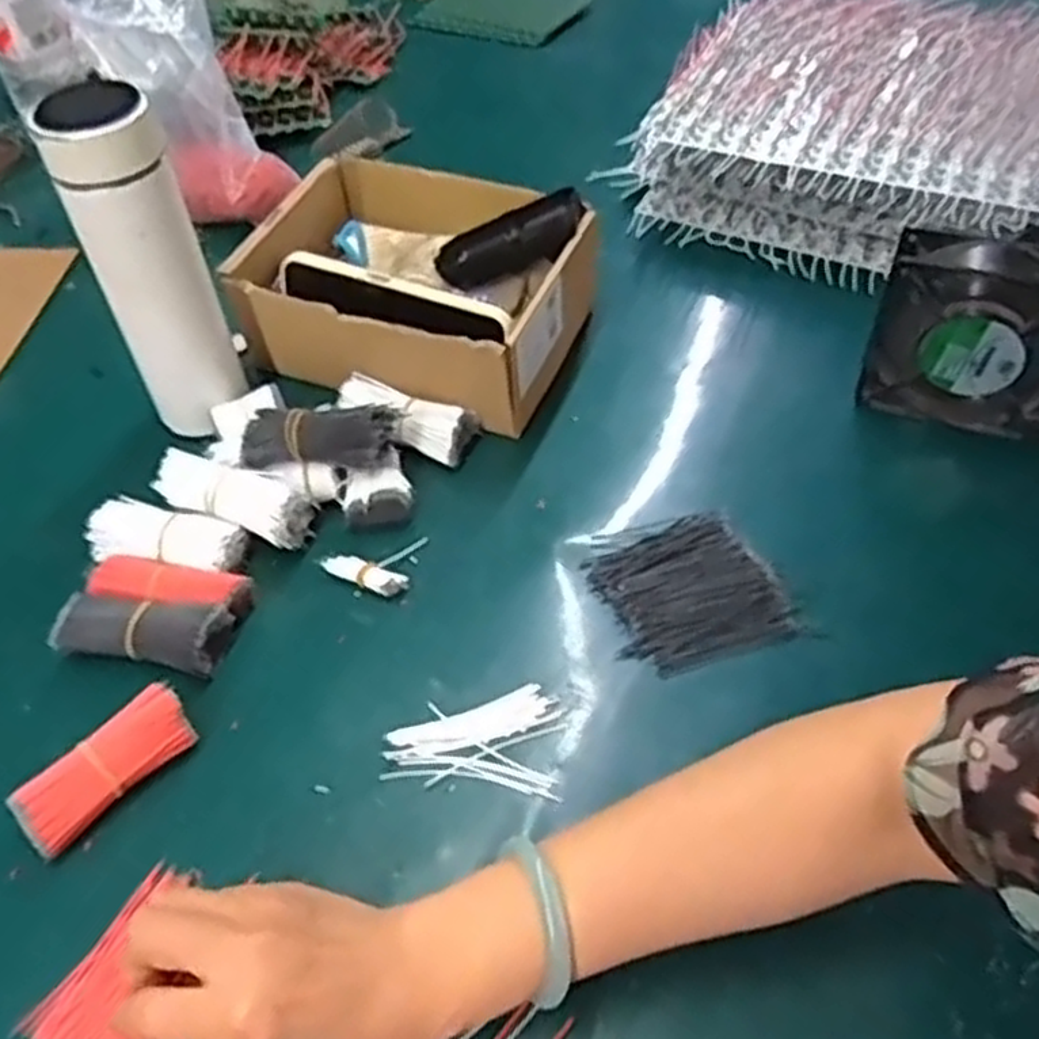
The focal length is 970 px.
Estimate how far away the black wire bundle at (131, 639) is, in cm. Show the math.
Opposite edges: (57, 614), (230, 644)
Physical size ≈ 10.0 cm
Size in pixels = √((230 − 57)² + (644 − 614)²) = 176 px
Distance = focal length × physical size / size in pixels = 970 × 10.0 / 176 = 55.1 cm
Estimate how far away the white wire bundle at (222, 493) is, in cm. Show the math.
Opposite edges: (158, 467), (310, 527)
Physical size ≈ 10.2 cm
Size in pixels = √((310 − 158)² + (527 − 467)²) = 163 px
Distance = focal length × physical size / size in pixels = 970 × 10.2 / 163 = 60.7 cm
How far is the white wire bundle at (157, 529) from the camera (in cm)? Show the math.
Opposite edges: (85, 530), (250, 541)
Physical size ≈ 10.2 cm
Size in pixels = √((250 − 85)² + (541 − 530)²) = 165 px
Distance = focal length × physical size / size in pixels = 970 × 10.2 / 165 = 60.0 cm
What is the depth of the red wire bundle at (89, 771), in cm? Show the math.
Opposite edges: (23, 833), (183, 708)
Physical size ≈ 10.4 cm
Size in pixels = √((183 − 23)² + (833 − 708)²) = 203 px
Distance = focal length × physical size / size in pixels = 970 × 10.4 / 203 = 49.7 cm
